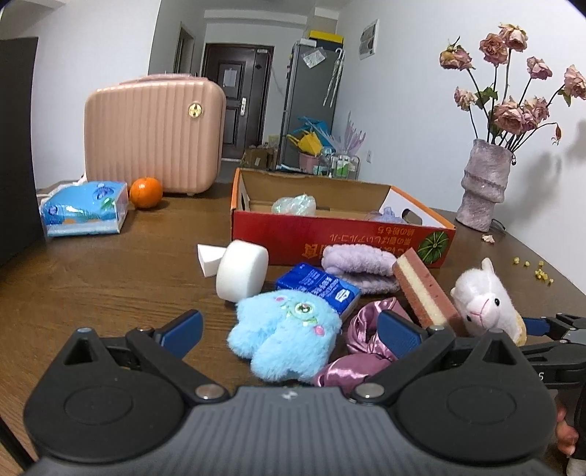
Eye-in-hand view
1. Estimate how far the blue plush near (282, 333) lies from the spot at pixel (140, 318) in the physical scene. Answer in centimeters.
Estimated: 14.0 cm.
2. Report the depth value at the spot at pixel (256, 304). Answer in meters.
About 0.222 m from the camera.
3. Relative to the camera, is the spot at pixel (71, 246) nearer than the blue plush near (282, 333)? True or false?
false
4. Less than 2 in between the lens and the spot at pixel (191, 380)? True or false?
false
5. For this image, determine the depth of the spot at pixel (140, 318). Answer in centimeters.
Roughly 22.6 cm from the viewpoint.
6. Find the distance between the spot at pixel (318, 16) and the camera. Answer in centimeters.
I'd say 274.1 cm.
